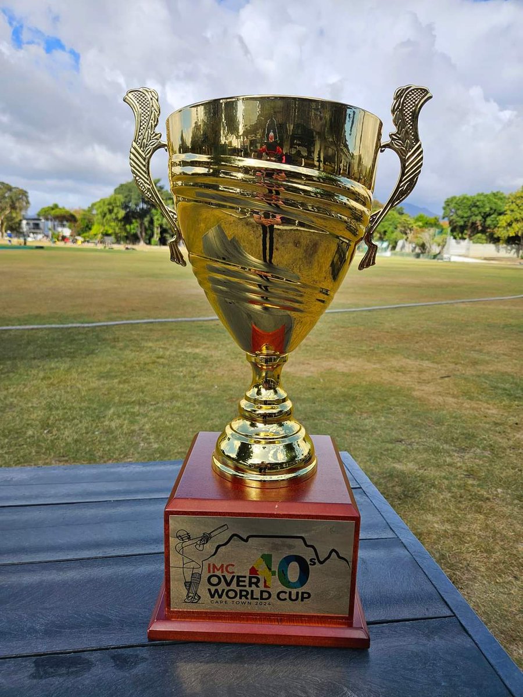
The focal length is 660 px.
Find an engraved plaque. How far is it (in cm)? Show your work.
Location: (260, 564)
Edges: (169, 561), (351, 568)
Span in the image = √((351 − 169)² + (568 − 561)²) = 182 px
Actual span ≈ 15.2 cm
Depth = focal length × actual span ÷ span in the image = 660 × 15.2 ÷ 182 = 55.1 cm
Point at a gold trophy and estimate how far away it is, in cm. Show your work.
Location: (271, 302)
Edges: (258, 641), (279, 97)
Span in the image = √((279 − 258)² + (641 − 97)²) = 544 px
Actual span ≈ 45.7 cm
Depth = focal length × actual span ÷ span in the image = 660 × 45.7 ÷ 544 = 55.4 cm
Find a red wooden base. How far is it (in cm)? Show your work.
Location: (255, 509)
Edges: (166, 522), (354, 582)
Span in the image = √((354 − 166)² + (582 − 522)²) = 197 px
Actual span ≈ 16.6 cm
Depth = focal length × actual span ÷ span in the image = 660 × 16.6 ÷ 197 = 55.6 cm
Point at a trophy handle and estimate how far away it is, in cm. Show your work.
Location: (405, 153)
Edges: (373, 265), (418, 86)
Span in the image = √((418 − 373)² + (265 − 86)²) = 185 px
Actual span ≈ 17.0 cm
Depth = focal length × actual span ÷ span in the image = 660 × 17.0 ÷ 185 = 60.6 cm
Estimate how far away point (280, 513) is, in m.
0.544
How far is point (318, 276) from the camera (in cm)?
57.7
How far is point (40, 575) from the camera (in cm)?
61.6
